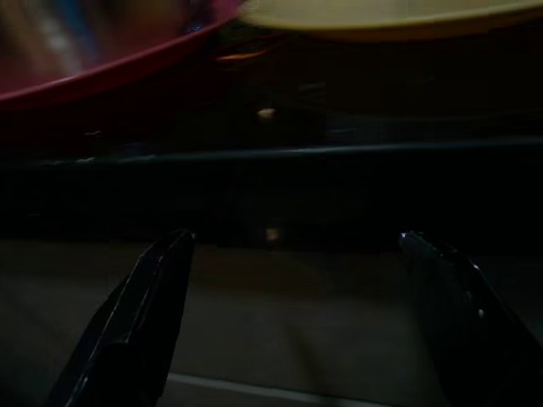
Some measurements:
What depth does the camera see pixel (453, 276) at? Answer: about 3.1 inches
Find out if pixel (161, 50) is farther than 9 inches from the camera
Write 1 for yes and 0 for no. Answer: 0
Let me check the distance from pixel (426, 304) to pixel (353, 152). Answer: about 1.8 inches
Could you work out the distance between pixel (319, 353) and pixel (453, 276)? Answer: about 5.6 inches
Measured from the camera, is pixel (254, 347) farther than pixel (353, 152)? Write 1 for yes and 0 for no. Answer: 1
